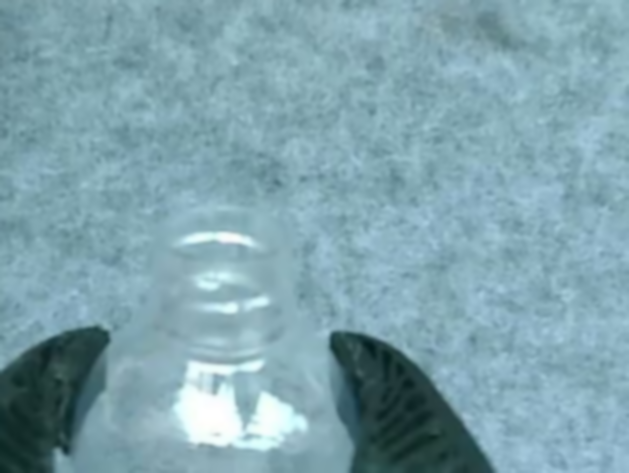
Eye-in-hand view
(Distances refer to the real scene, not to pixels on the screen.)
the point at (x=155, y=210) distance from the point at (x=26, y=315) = 0.038 m
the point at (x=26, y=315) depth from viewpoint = 0.171 m
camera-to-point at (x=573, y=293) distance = 0.196 m
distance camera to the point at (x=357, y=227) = 0.183 m
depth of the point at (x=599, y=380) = 0.200 m
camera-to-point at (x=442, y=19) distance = 0.181 m
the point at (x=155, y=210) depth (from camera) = 0.174 m
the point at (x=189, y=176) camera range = 0.174 m
